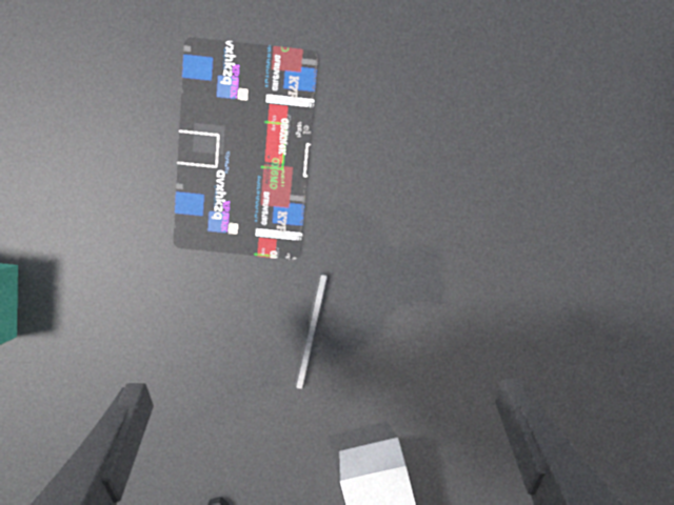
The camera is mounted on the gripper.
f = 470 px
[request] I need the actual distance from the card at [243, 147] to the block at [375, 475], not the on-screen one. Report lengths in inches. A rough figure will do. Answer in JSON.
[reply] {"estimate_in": 6}
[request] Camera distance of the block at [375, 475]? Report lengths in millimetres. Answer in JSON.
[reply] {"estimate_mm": 191}
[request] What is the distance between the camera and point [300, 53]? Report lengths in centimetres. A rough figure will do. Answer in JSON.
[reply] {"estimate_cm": 19}
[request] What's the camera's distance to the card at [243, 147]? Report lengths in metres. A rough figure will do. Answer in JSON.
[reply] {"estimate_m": 0.19}
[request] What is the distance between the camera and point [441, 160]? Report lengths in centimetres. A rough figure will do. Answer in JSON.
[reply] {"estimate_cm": 20}
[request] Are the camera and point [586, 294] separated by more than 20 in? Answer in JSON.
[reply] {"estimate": false}
